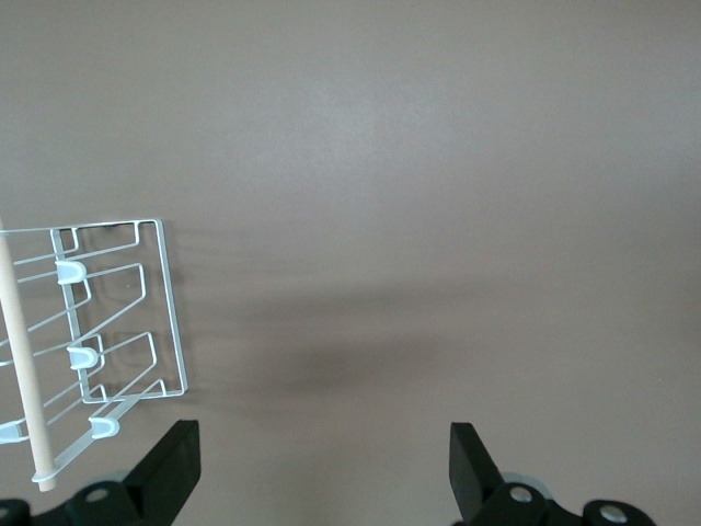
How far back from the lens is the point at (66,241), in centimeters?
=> The distance between the lens and the point at (66,241) is 51.8 cm.
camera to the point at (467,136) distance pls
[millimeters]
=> The point at (467,136) is at a depth of 502 mm.
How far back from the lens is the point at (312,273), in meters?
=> Relative to the camera, the point at (312,273) sits at a depth of 0.529 m.
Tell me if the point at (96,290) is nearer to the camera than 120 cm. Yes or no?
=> yes
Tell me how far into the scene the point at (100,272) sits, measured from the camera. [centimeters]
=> In camera coordinates, the point at (100,272) has a depth of 52.1 cm.
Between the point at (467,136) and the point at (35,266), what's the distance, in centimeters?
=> Taking depth into account, the point at (467,136) and the point at (35,266) are 55.3 cm apart.
